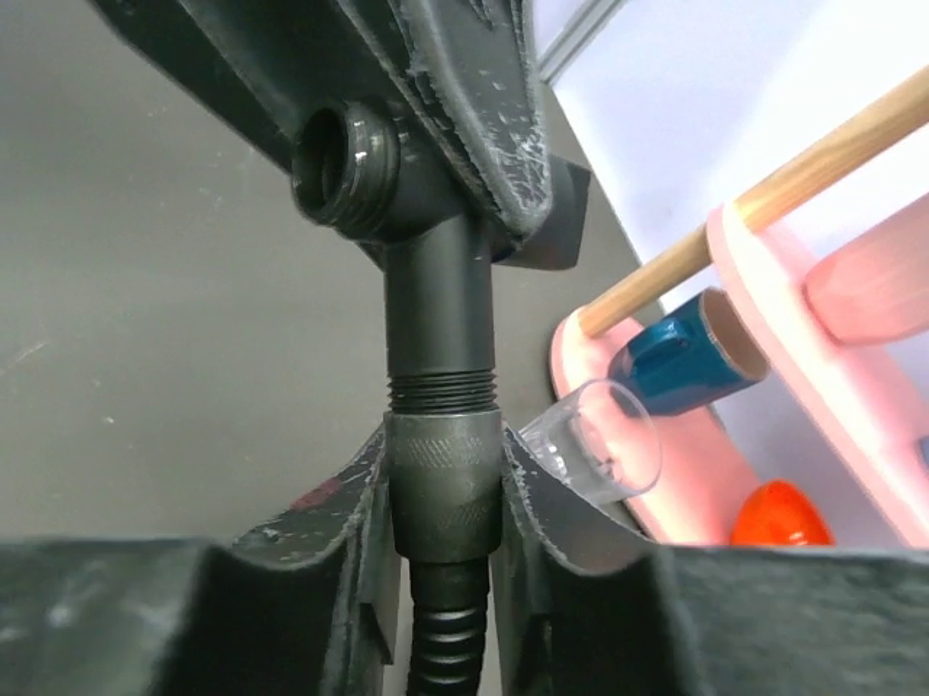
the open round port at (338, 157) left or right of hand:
left
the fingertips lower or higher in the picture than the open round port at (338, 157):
lower
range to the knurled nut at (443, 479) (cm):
10.4
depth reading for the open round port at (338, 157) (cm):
9.3
